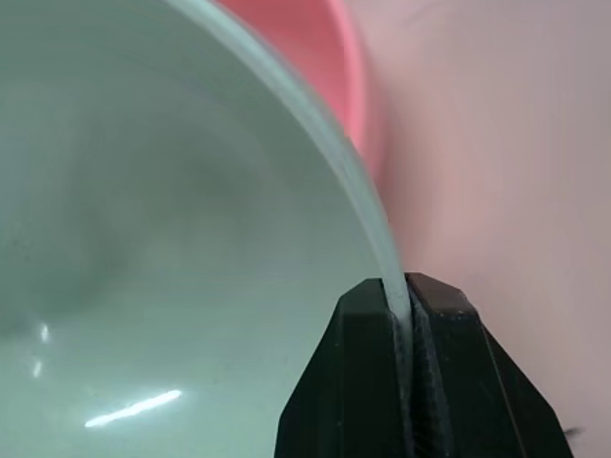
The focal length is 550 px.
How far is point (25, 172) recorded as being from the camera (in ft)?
0.444

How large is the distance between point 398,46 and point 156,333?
12.9 centimetres

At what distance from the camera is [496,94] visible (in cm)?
17.8

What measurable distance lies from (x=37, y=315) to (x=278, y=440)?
110mm

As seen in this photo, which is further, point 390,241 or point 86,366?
point 86,366

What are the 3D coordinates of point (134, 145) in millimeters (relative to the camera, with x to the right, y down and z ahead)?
(-38, -19, 125)

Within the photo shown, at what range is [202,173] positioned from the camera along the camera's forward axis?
12.3 cm

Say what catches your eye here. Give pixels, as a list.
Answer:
- pink bowl (282, 11)

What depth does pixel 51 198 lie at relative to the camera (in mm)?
138

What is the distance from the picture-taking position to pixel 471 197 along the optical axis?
0.182 m

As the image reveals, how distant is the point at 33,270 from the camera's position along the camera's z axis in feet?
0.479

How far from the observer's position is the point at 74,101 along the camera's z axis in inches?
4.78

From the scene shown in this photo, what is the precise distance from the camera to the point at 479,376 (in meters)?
0.065

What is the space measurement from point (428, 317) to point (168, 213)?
7.9 cm

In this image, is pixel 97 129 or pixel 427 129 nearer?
pixel 97 129

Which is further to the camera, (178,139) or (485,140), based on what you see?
(485,140)

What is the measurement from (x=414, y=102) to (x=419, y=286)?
0.125 meters

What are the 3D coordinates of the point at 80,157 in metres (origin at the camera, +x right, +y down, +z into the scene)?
(-0.052, -0.017, 0.131)
